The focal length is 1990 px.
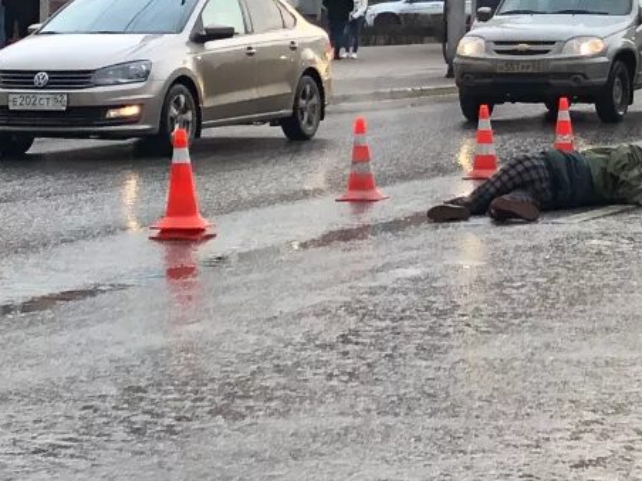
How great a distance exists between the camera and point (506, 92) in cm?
2097

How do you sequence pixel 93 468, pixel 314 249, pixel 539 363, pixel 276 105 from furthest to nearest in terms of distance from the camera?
1. pixel 276 105
2. pixel 314 249
3. pixel 539 363
4. pixel 93 468

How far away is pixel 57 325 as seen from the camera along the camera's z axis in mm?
8671

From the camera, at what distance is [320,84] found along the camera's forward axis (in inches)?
776

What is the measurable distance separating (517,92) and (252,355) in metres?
13.4

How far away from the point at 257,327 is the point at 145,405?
165 centimetres

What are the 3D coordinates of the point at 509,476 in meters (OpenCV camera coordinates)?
(0.55, 0.68, 5.79)

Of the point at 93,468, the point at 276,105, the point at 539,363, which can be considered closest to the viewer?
the point at 93,468

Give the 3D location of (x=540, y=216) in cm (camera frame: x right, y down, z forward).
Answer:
(140, -15, 1264)

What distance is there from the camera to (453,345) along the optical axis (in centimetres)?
802

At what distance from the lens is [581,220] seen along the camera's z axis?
12361 millimetres

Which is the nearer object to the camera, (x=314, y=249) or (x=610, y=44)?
(x=314, y=249)

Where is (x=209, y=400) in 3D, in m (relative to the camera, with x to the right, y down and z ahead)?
(-0.38, 0.55, 6.95)

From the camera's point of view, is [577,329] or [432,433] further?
[577,329]

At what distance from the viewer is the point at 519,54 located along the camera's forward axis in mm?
20820

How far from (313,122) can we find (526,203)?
24.5 feet

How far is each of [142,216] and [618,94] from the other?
30.7 ft

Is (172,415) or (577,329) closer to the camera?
(172,415)

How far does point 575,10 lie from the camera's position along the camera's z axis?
71.7ft

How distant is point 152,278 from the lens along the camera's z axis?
33.2ft

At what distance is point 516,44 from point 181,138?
32.3 ft

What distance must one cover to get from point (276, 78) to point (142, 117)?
2.27 metres

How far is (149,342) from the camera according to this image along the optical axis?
818 cm
